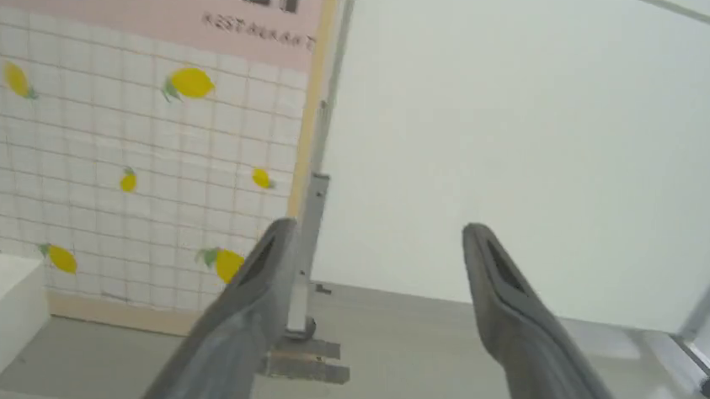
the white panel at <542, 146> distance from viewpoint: 36.5 inches
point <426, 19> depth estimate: 32.1 inches
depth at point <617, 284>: 43.2 inches
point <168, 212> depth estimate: 30.9 inches
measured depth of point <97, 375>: 31.4 inches
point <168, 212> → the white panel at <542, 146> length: 31.5 inches
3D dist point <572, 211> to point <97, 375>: 42.9 inches
